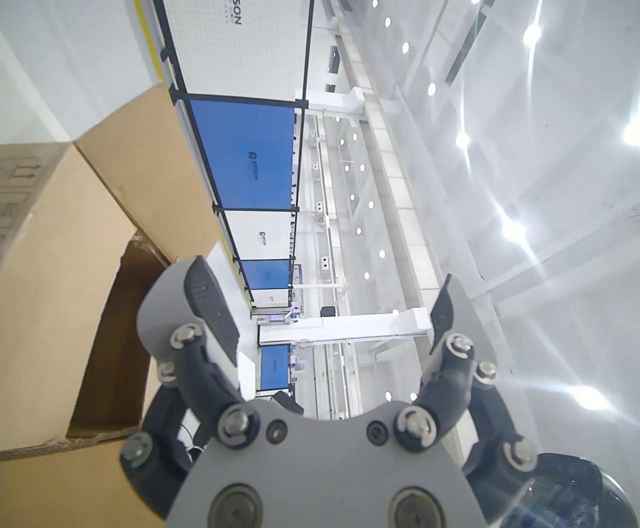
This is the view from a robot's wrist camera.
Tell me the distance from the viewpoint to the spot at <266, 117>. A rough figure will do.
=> 221 centimetres.
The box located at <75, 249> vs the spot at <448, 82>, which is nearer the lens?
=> The box located at <75, 249>.
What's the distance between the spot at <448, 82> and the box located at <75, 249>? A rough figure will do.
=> 616 centimetres.
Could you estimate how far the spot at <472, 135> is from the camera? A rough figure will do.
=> 422 centimetres.
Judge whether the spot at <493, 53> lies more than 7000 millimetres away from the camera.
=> No.
